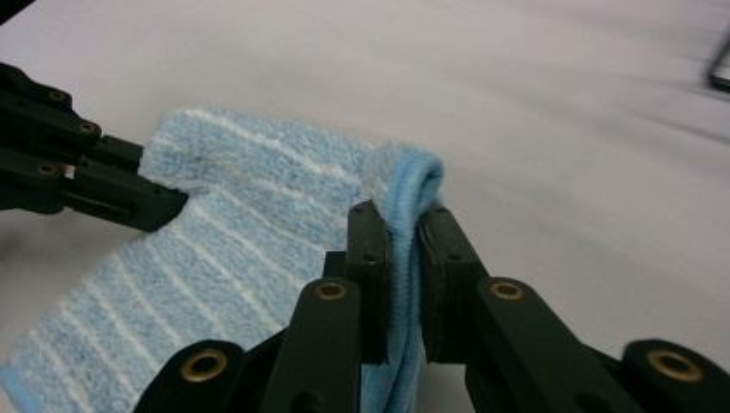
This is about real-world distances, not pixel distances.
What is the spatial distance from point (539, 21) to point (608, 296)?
146mm

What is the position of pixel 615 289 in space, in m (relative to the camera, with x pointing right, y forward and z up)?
(0.088, 0.130, -0.029)

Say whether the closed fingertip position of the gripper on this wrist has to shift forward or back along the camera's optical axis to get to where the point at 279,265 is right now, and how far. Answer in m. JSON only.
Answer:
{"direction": "forward", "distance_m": 0.038}

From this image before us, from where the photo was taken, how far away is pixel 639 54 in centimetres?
17.2

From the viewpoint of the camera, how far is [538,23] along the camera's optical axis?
196 millimetres

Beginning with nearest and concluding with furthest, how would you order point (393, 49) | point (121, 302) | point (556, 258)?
point (556, 258)
point (121, 302)
point (393, 49)

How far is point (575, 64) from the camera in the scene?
17.8cm

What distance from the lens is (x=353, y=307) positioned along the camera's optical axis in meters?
0.065

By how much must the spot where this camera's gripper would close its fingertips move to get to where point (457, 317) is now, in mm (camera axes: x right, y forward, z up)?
(10, -37, -14)

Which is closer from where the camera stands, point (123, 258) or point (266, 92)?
point (123, 258)

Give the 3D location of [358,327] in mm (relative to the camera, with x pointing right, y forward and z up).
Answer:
(-1, 61, -20)

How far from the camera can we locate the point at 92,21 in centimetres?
31.7

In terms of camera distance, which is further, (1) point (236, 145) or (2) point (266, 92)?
(2) point (266, 92)

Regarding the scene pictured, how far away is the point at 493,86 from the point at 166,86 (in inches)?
8.16

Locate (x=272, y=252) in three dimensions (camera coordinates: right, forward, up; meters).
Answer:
(-0.037, 0.154, -0.018)

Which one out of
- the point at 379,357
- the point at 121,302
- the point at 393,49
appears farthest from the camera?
the point at 393,49

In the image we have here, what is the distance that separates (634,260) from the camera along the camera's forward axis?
5.23 inches

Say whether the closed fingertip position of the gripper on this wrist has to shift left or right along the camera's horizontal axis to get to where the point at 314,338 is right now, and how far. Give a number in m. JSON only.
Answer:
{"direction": "left", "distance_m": 0.017}

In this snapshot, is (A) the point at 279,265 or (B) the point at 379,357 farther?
(A) the point at 279,265

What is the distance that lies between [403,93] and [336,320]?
157 mm

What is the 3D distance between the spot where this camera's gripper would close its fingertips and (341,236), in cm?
3.2

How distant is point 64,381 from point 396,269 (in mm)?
141

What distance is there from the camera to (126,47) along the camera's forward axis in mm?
284

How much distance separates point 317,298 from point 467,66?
167 mm

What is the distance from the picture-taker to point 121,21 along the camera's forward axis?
0.306 metres

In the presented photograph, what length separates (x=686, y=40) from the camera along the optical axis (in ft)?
0.557

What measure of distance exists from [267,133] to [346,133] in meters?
0.056
